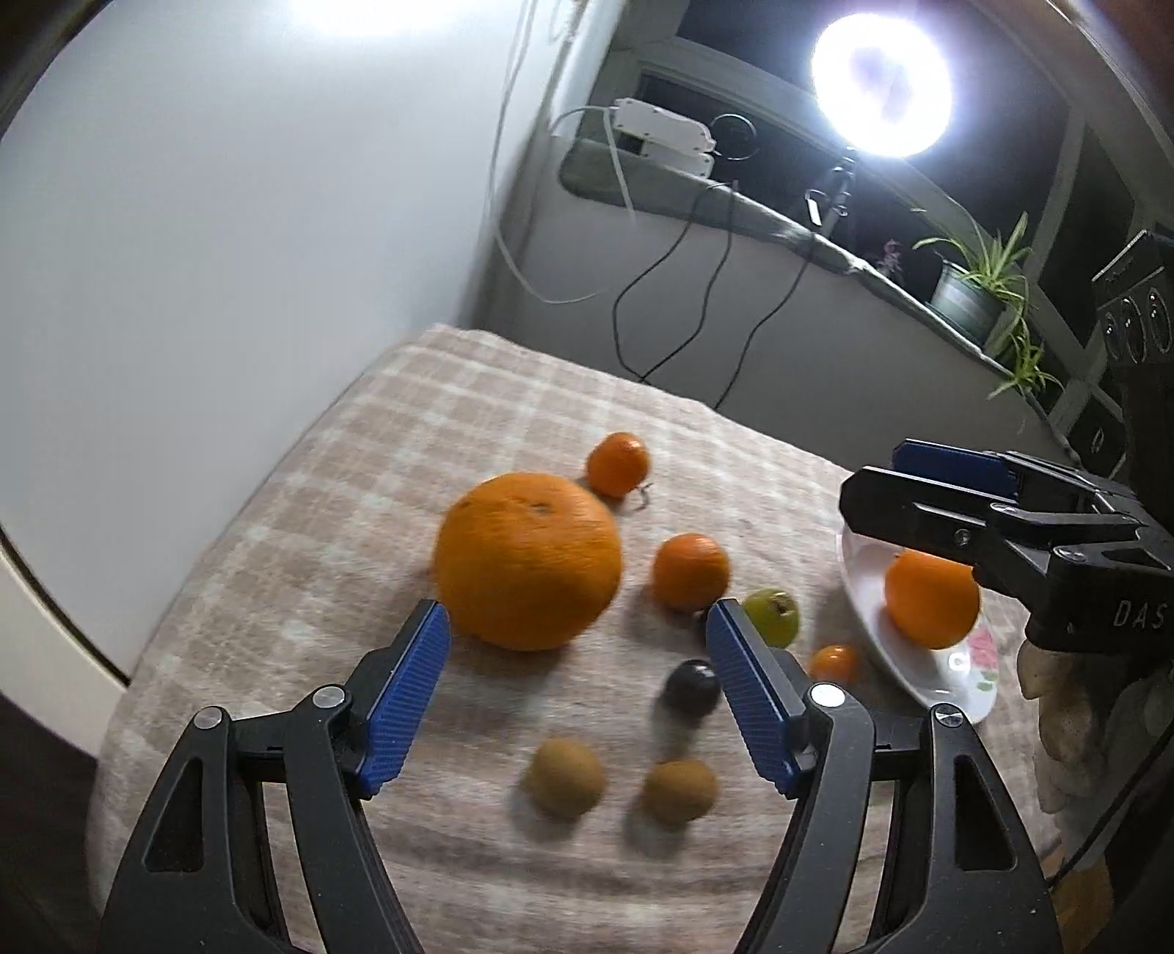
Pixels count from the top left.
[INFO] object width the big orange @ <527, 562>: 70 mm
[INFO] which farther the dark fruit @ <690, 687> vs the table @ <345, 470>: the table
[INFO] more distant: the plate @ <871, 583> or the tiny orange fruit @ <833, 663>: the plate
[INFO] spatial distance the green fruit @ <771, 618> to the stem @ <646, 495>: 109 mm
[INFO] nearer of the green fruit @ <771, 618> and the big orange @ <527, 562>: the big orange
[INFO] the stem @ <646, 495> camera distance: 273 mm
